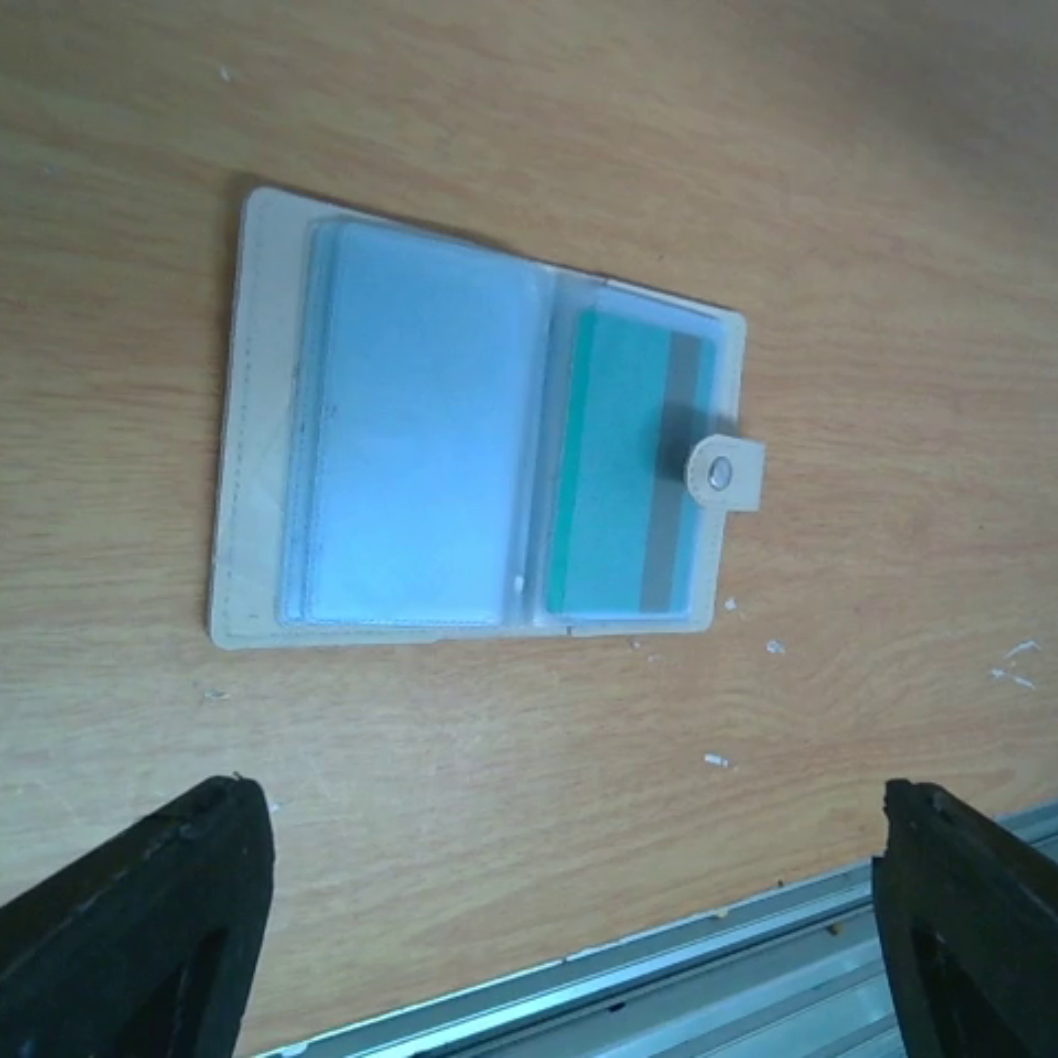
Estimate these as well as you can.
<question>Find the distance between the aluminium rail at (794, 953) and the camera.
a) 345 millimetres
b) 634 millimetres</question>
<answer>a)</answer>
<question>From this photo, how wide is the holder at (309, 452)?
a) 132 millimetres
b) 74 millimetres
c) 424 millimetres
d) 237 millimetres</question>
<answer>a)</answer>
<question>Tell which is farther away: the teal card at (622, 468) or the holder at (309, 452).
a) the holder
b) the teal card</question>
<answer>b)</answer>
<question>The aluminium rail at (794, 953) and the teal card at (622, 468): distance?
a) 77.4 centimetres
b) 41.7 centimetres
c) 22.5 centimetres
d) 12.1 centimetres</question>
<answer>c)</answer>
